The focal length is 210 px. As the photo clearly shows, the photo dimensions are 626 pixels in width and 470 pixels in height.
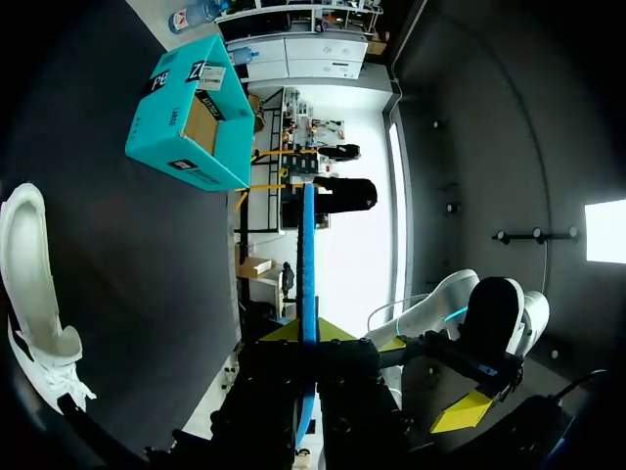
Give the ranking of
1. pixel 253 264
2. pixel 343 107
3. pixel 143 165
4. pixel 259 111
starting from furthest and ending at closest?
pixel 343 107, pixel 259 111, pixel 253 264, pixel 143 165

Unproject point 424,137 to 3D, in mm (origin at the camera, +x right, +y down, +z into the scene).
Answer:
(1928, -1753, 2838)

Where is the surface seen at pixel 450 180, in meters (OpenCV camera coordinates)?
(2.199, -0.940, 2.633)

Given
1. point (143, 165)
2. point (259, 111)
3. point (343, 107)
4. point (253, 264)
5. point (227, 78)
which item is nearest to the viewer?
point (143, 165)

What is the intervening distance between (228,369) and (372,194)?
9.435 ft

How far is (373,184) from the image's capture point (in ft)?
6.92

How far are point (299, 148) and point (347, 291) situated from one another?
7.451ft

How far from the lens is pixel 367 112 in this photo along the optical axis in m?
3.28

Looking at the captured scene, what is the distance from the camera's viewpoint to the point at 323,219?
282.8cm

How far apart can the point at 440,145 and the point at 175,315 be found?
3849 mm

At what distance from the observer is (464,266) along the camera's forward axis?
2.40 meters

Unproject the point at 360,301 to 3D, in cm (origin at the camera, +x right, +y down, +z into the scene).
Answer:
(79.9, 98.9, 319.5)

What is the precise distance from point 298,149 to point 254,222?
1.32 metres

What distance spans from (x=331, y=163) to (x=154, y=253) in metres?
3.13

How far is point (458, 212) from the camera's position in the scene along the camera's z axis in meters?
2.52

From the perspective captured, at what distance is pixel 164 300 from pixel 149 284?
2.81 inches

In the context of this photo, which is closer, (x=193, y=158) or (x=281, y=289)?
(x=193, y=158)

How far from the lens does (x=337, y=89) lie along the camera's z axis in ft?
8.87

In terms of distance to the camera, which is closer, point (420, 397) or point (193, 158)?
point (193, 158)

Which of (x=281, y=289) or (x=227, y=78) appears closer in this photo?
(x=227, y=78)

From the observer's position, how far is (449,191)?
8.854 ft

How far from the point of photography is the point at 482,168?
1.88 meters

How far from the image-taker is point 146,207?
1.108 ft
